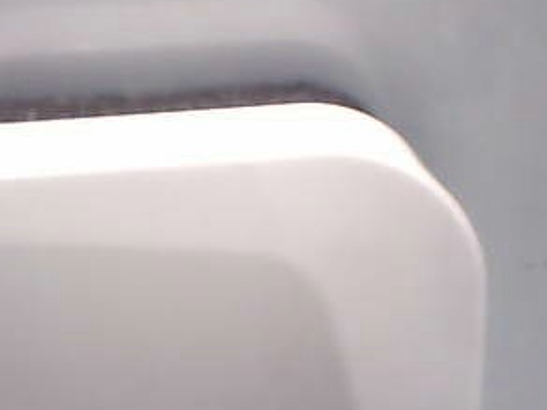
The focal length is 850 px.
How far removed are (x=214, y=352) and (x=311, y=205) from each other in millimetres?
16

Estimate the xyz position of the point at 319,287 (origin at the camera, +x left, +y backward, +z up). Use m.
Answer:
(-0.004, -0.076, -0.007)

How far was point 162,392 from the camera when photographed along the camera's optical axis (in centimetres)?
7.7

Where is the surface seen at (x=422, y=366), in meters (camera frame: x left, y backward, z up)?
(-0.014, -0.079, -0.015)

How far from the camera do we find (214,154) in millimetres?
72

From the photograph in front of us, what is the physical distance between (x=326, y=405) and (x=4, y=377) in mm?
29

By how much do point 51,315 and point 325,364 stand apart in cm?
2.5

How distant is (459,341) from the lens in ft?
0.259

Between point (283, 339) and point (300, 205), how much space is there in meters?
0.013

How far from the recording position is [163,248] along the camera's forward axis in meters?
0.073

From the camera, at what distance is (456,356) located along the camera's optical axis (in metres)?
0.080

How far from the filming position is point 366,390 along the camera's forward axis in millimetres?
79

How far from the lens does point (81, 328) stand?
0.074 meters

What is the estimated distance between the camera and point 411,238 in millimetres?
75

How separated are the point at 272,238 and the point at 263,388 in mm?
15

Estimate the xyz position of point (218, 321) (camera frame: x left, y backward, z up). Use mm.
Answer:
(5, -75, -10)

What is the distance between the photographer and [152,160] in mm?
72
